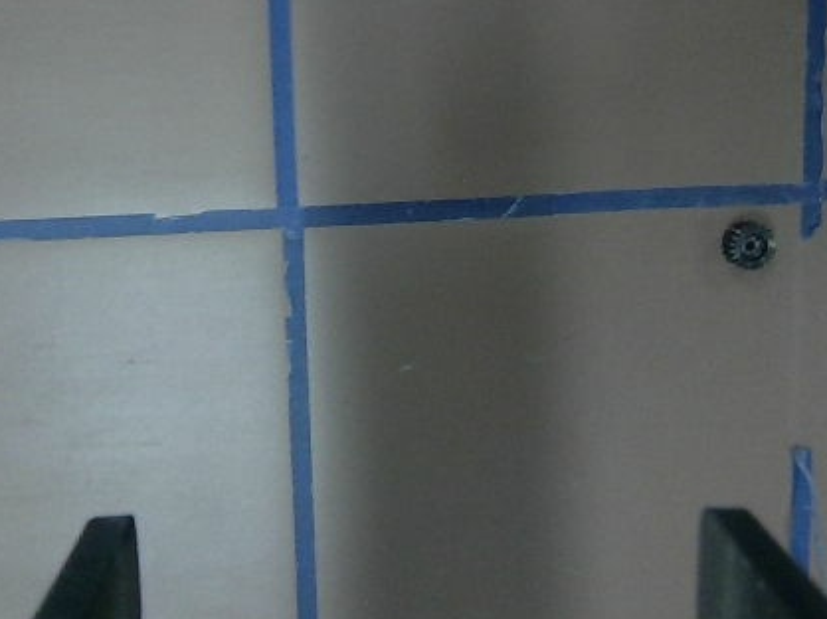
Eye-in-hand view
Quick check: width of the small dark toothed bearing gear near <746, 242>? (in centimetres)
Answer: 2.4 cm
